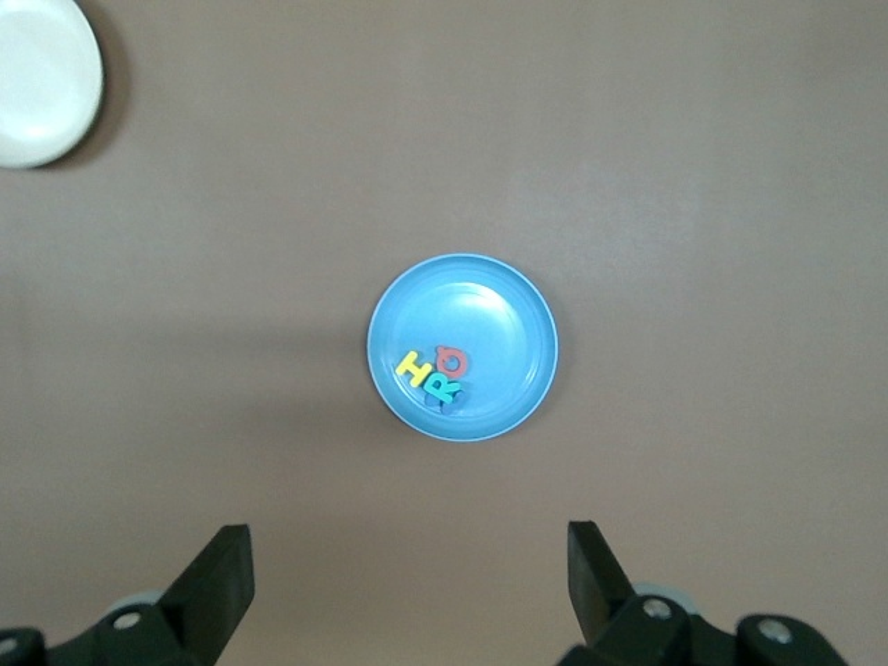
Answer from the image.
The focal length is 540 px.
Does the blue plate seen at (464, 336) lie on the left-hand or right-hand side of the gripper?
right
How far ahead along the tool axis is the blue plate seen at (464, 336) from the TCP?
41.5cm
